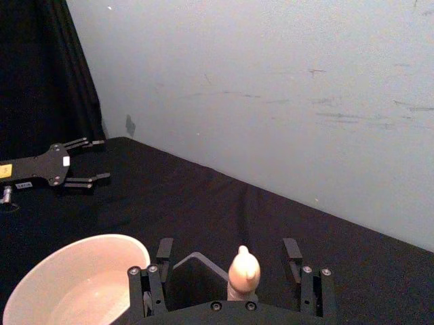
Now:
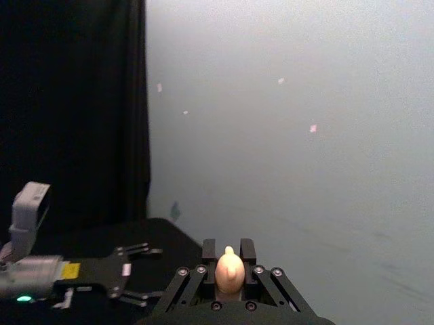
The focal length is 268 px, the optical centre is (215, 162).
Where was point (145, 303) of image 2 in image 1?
[91, 185]
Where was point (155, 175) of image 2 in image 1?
[101, 94]
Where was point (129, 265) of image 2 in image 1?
[68, 157]
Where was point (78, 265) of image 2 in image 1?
[10, 165]
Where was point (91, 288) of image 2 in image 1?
[30, 183]
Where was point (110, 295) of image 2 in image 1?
[52, 184]
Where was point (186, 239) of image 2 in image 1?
[146, 147]
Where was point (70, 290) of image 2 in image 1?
[8, 187]
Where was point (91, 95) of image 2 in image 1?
out of view
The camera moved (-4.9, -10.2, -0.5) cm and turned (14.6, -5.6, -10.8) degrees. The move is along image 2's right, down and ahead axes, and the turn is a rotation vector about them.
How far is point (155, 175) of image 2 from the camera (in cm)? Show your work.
Same point in image 1: (101, 94)
Lens distortion: small
With the camera's turn undone = (101, 94) rotated by (-14.6, 5.6, 10.8) degrees = (142, 148)
Shift in y = 148 - 175 = -27 px
Pixels from centre = 148 - 162 = -14 px
Depth = (focal length * move down - pixels from centre * move ahead) / shift = (268 * (-10.2) - (-14) * (-0.5)) / (-27) = (-2733.6 - 7) / (-27) = -2740.6 / (-27) = 101.5 cm
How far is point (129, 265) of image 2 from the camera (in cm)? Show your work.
Same point in image 1: (68, 157)
Lens distortion: small
With the camera's turn undone = (68, 157) rotated by (-14.6, 5.6, 10.8) degrees = (96, 200)
Shift in y = 200 - 265 = -65 px
Pixels from centre = 200 - 162 = 38 px
Depth = (focal length * move down - pixels from centre * move ahead) / shift = (268 * (-10.2) - 38 * (-0.5)) / (-65) = (-2733.6 - (-19)) / (-65) = -2714.6 / (-65) = 41.8 cm
